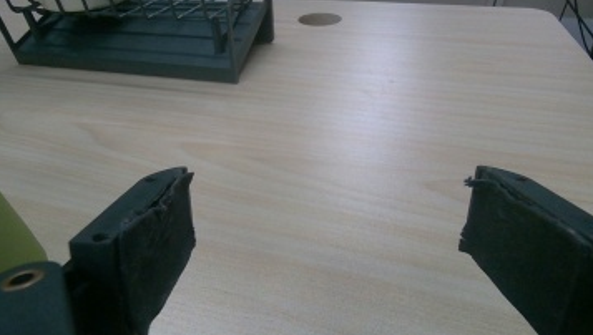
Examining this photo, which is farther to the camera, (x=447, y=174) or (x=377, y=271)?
(x=447, y=174)

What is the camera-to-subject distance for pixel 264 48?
1.132 feet

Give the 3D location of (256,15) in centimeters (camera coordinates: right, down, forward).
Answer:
(-3.5, -13.3, 31.4)

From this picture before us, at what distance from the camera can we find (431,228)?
0.166 metres

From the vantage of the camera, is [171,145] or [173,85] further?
[173,85]

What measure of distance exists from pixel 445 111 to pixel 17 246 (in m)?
0.241

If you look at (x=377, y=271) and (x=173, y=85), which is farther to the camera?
(x=173, y=85)

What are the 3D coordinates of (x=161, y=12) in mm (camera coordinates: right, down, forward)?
(-118, -136, 313)

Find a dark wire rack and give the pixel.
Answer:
(145,32)

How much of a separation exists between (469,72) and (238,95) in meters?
0.186

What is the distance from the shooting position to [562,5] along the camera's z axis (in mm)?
1309

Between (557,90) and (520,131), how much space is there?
0.073m

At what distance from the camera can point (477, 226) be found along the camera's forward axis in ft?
0.299

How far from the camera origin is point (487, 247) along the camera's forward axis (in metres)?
0.088

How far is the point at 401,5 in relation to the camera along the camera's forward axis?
1.467 feet

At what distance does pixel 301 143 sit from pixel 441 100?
11.2 cm

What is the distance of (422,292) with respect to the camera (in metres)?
0.141

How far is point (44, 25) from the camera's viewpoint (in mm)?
346
